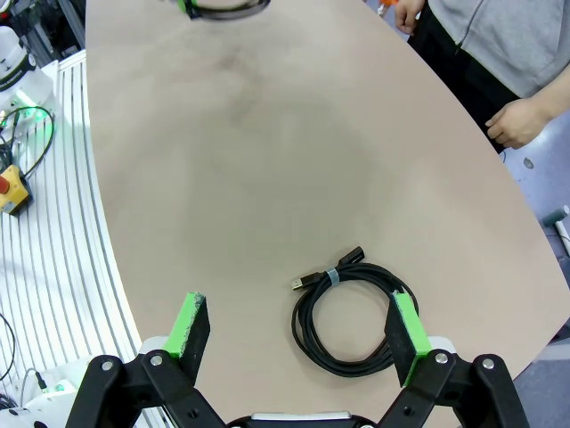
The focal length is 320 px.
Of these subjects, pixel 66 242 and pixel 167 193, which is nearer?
pixel 167 193

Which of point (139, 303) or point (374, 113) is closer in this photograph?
point (139, 303)

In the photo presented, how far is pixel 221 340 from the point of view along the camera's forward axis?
13.74 inches

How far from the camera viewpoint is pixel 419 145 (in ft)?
1.48

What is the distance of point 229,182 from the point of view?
41.8 cm

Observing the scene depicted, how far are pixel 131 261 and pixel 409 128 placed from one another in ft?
1.45

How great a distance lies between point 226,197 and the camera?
41.0cm

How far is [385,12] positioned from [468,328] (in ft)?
6.68

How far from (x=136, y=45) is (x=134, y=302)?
48.4 centimetres

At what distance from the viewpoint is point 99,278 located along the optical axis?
0.51 m

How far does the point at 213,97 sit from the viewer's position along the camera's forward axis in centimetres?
46.9

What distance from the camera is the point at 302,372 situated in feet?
1.11

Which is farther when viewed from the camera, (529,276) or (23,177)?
(23,177)

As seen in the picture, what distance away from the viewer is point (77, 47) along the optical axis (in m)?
1.49

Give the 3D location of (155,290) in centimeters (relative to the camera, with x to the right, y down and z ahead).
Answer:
(-15.9, 8.4, 36.6)

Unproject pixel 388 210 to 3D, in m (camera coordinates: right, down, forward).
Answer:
(0.135, -0.013, 0.412)

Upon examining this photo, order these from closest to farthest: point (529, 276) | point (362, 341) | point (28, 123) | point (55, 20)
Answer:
point (362, 341) → point (529, 276) → point (28, 123) → point (55, 20)

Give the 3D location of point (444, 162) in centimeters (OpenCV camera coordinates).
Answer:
(23.9, -8.8, 44.3)

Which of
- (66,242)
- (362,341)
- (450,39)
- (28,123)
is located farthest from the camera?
(28,123)

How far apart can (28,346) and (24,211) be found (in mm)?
292

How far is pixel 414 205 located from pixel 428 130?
0.458ft

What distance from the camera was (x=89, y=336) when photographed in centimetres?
47.1

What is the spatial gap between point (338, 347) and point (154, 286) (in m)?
0.23
